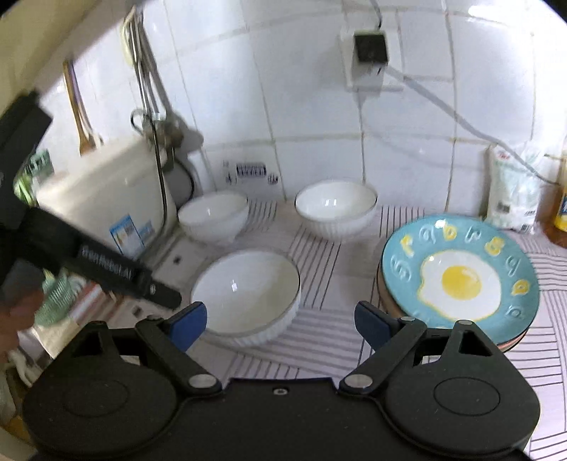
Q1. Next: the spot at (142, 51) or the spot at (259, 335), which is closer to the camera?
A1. The spot at (259, 335).

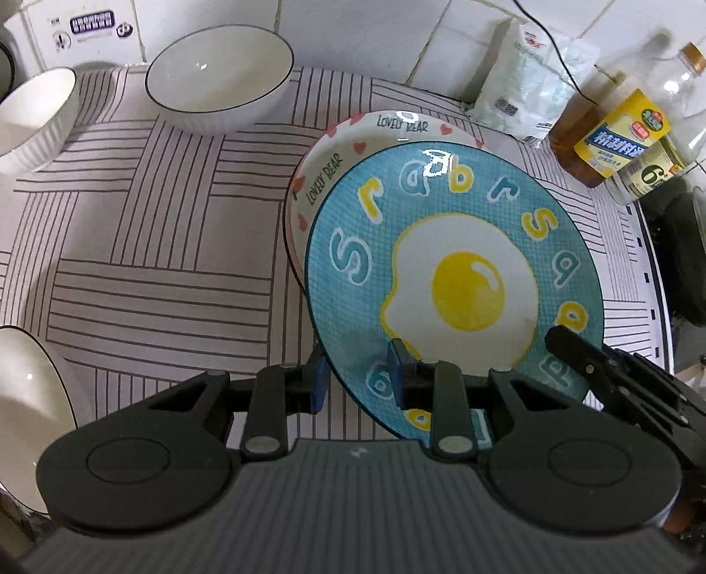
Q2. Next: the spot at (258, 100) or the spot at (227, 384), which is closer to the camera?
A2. The spot at (227, 384).

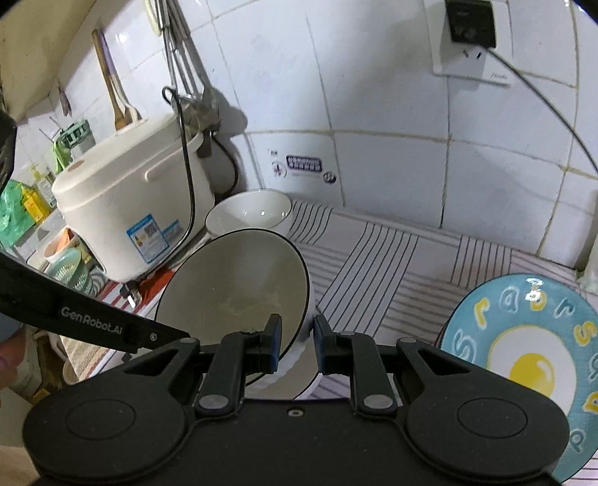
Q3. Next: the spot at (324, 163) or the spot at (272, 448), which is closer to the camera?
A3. The spot at (272, 448).

